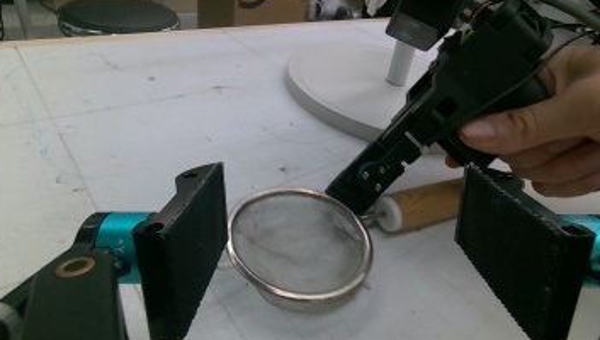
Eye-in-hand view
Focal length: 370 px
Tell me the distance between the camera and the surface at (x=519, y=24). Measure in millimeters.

166 mm

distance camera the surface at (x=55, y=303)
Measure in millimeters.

56 mm

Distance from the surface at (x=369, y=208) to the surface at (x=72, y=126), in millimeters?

196 mm

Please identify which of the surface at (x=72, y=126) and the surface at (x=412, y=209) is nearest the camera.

the surface at (x=412, y=209)

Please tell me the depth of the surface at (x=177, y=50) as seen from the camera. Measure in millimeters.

367 mm

